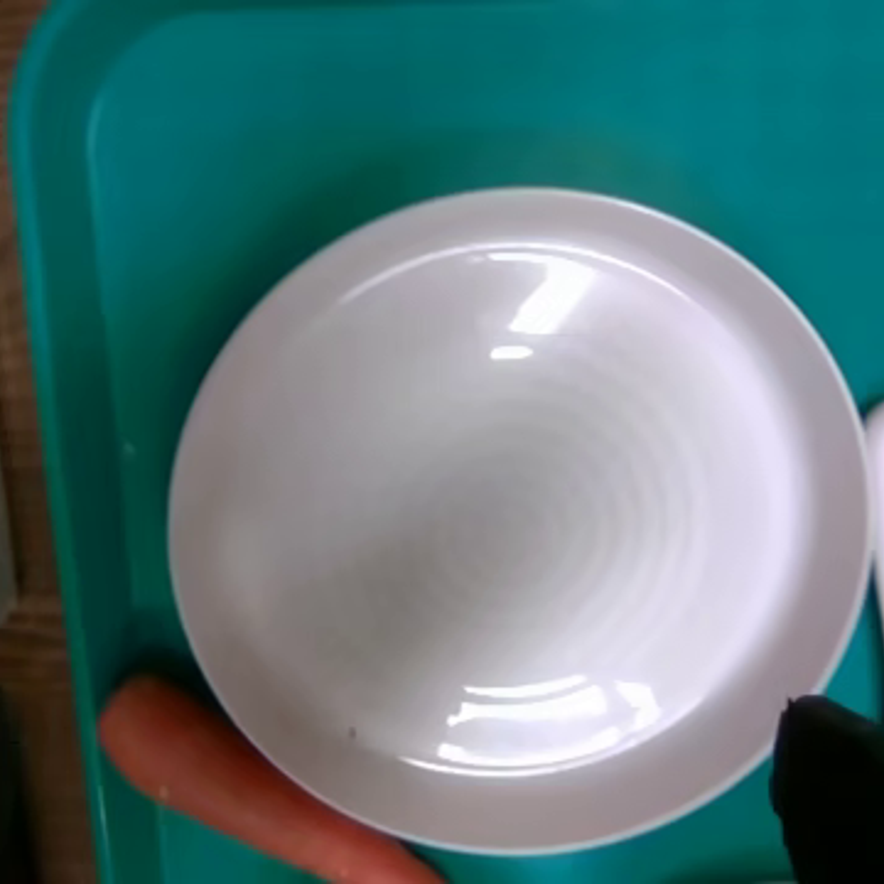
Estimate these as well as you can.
For alignment with the white plate near x=524, y=487, the direction of travel is right.
